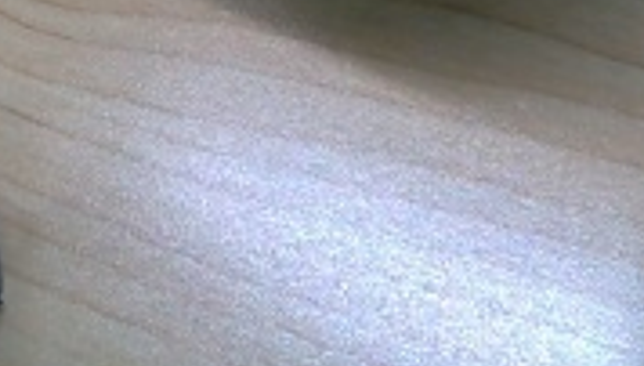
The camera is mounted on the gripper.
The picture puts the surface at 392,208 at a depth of 4.0 in.
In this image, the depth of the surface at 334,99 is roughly 4.2 in.
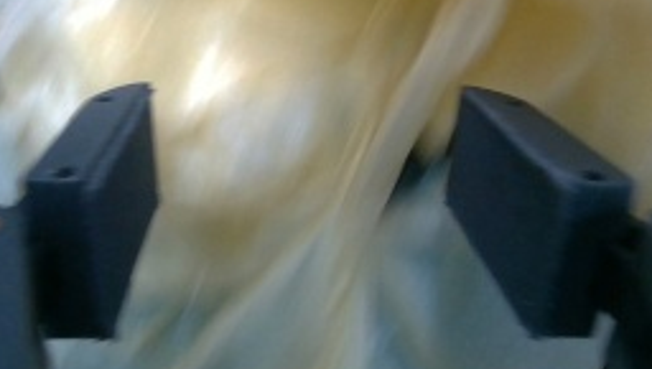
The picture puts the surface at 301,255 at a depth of 4.9 in.
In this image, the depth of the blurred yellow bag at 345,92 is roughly 4.8 in.
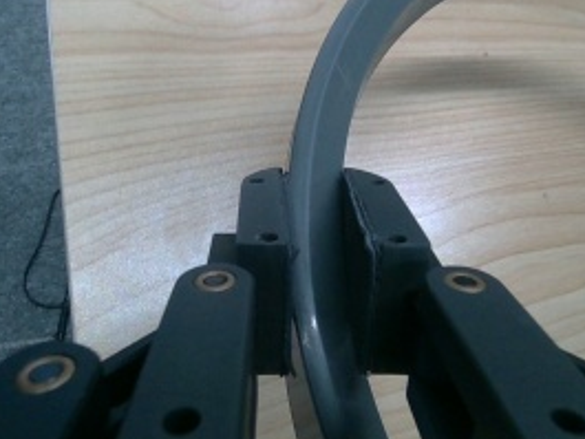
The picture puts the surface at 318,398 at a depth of 3.3 in.
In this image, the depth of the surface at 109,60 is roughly 6.8 in.
